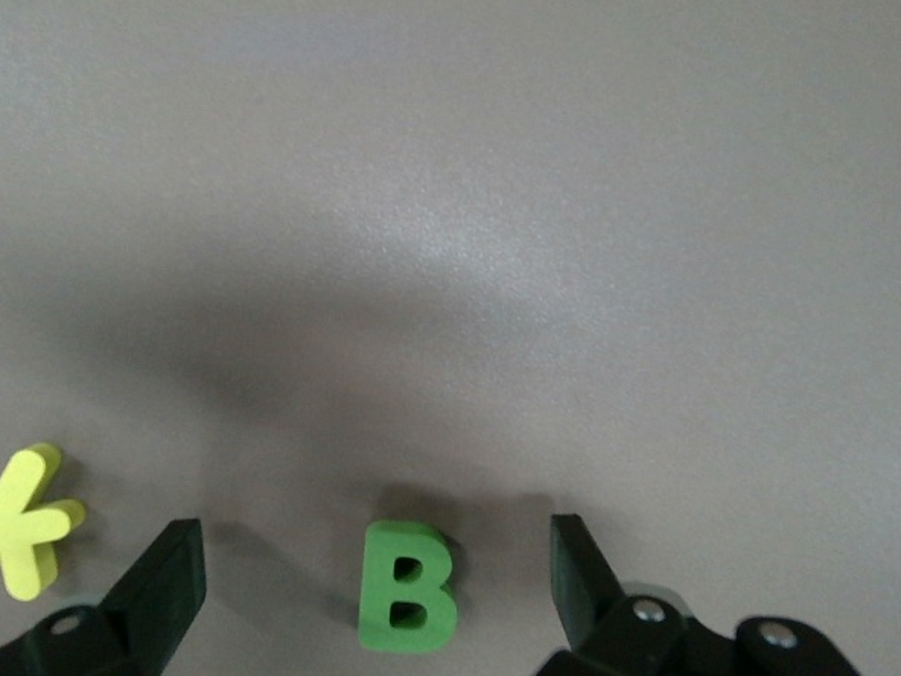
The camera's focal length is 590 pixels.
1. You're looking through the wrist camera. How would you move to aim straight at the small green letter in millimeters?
Right by 9 millimeters, down by 16 millimeters.
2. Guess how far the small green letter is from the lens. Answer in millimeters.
Roughly 151 millimeters.
